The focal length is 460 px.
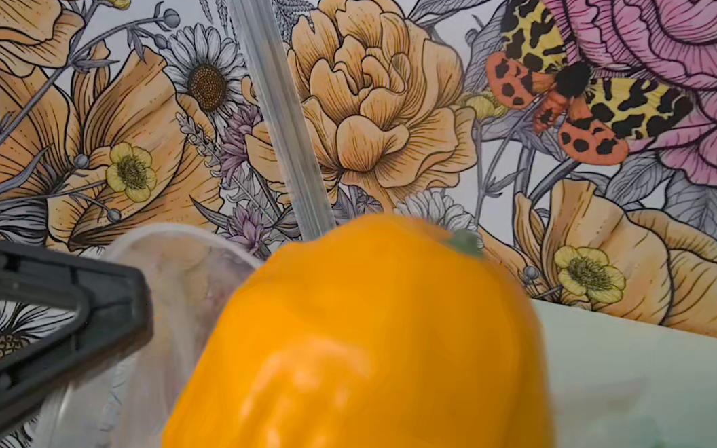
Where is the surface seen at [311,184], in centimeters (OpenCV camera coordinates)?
(-7.2, -5.2, 65.3)

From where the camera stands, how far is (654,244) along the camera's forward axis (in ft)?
1.411

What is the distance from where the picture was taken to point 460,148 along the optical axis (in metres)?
0.507

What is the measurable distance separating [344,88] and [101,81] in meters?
0.278

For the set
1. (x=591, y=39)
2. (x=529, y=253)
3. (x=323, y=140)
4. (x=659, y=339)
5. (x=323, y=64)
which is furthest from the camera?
(x=323, y=140)

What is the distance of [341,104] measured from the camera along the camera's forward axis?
57.9 centimetres

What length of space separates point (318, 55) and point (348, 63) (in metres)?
0.049

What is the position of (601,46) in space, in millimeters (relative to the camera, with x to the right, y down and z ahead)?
(183, -128, 388)

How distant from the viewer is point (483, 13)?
430 mm

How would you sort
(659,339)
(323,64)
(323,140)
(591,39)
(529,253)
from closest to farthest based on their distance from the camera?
(591,39), (659,339), (529,253), (323,64), (323,140)

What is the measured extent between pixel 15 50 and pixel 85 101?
0.073m

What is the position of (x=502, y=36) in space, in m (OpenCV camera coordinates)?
(0.123, -0.154, 0.430)

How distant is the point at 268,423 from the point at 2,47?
1.623 feet

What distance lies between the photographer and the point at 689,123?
1.236ft

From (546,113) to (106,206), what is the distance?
44.7 cm

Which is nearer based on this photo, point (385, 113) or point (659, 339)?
point (659, 339)

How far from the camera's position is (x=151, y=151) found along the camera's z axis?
1.635ft

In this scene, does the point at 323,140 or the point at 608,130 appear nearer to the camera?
the point at 608,130

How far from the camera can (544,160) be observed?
456 millimetres

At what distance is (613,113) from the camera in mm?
403

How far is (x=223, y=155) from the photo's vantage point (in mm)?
568

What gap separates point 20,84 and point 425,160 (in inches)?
16.84

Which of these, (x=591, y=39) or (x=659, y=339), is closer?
(x=591, y=39)
